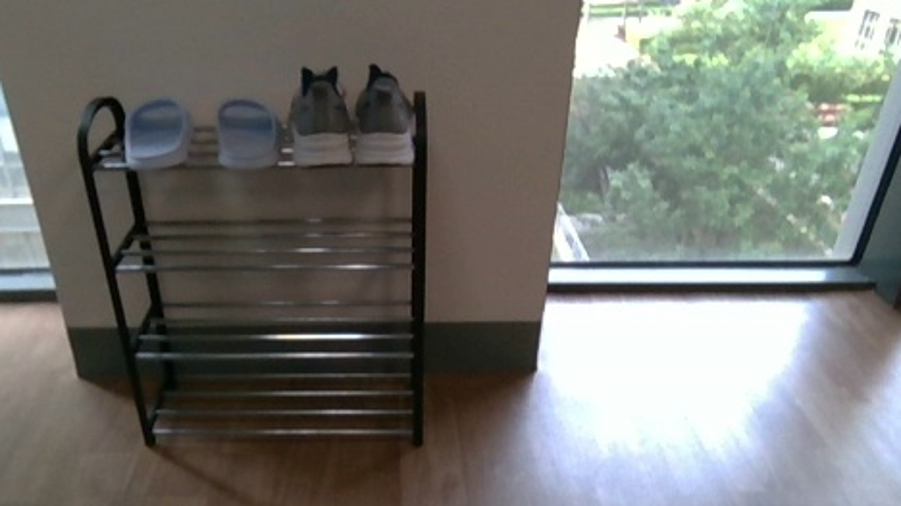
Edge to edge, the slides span 10.2 cm.
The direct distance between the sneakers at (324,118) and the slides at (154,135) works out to 26.7 cm.
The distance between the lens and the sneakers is 117.5 cm.
